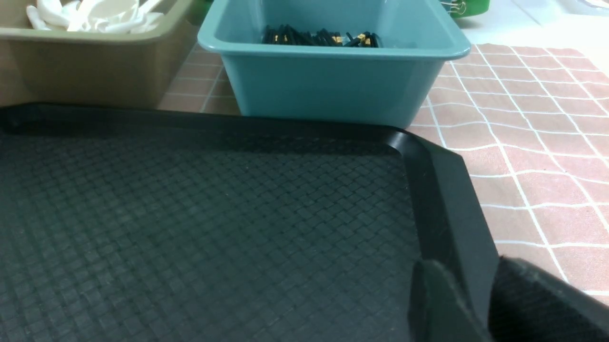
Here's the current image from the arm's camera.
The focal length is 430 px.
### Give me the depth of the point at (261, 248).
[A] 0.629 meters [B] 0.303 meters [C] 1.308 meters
B

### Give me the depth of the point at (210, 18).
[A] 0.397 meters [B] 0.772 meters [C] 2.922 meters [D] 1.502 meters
A

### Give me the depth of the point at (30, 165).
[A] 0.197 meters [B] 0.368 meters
B

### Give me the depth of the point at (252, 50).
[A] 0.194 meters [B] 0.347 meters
B

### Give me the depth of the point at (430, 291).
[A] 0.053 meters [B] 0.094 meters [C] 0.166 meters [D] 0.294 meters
B

